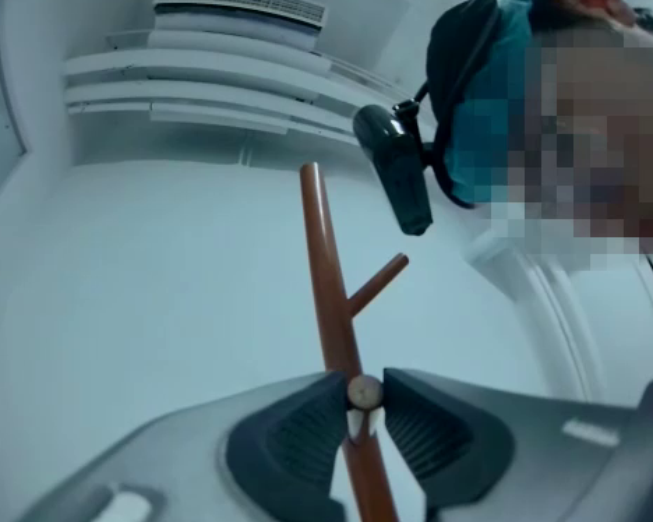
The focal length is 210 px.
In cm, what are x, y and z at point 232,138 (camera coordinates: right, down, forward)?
(-64.5, -81.3, 127.0)

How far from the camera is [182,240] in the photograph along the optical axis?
798 millimetres

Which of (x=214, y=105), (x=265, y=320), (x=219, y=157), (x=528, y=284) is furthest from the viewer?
(x=528, y=284)

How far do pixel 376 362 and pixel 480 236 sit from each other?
1414mm

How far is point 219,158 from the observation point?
113.0 centimetres

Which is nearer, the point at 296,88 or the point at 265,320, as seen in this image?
the point at 265,320

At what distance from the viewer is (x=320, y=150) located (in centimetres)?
156.0

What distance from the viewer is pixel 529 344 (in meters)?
1.246

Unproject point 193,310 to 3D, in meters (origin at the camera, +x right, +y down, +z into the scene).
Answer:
(-0.470, 0.169, 0.678)

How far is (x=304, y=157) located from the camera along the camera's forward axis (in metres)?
1.421

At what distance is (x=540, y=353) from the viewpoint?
117.2 cm

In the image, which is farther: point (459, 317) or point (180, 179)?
point (459, 317)

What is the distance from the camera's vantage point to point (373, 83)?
1.265m

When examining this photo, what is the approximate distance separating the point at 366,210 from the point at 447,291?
2.443 ft

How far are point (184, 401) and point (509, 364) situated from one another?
70.89 inches

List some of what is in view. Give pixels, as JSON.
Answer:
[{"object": "pole", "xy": [323, 264]}]

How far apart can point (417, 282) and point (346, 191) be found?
74.8 centimetres

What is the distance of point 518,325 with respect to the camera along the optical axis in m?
1.312
